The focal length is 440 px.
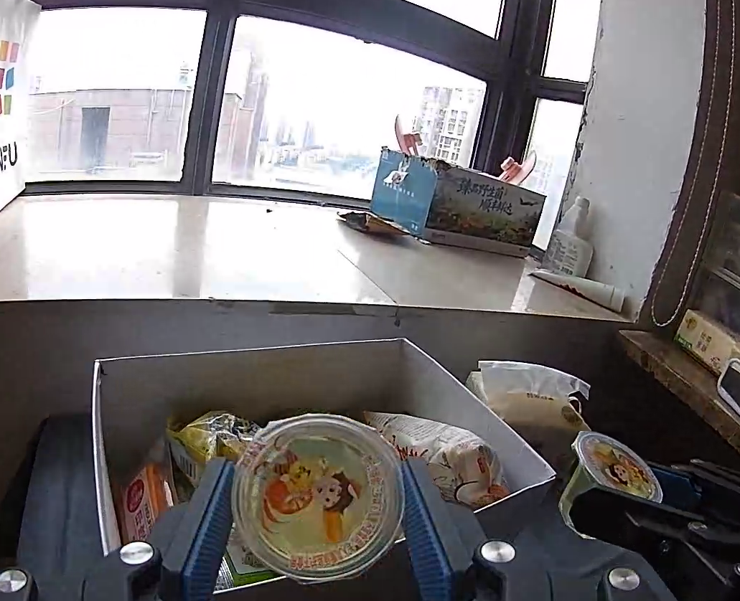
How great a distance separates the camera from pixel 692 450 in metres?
1.056

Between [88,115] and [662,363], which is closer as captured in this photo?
[662,363]

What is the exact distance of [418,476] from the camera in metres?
0.106

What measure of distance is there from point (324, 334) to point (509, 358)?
0.288m

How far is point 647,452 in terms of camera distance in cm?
102.8

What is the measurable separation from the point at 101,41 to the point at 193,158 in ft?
1.113

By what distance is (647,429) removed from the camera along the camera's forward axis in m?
0.979

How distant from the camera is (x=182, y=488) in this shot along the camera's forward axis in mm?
281

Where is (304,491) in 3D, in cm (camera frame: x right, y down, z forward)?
(-1.7, 5.1, 11.0)

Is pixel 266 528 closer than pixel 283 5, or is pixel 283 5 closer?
pixel 266 528

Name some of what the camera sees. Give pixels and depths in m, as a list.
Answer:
- pale windowsill [153,247]: 0.497 m
- printed box [468,200]: 0.841 m
- round jelly cup [316,497]: 0.109 m
- white box [254,378]: 0.355 m

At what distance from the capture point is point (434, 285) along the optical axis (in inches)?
23.25

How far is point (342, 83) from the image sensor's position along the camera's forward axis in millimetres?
923

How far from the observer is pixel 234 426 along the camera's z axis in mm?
322

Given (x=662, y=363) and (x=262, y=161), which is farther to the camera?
(x=262, y=161)

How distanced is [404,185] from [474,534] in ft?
2.796

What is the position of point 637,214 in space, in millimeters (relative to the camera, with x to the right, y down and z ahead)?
(528, -183, 744)

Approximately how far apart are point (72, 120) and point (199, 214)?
39.4 cm
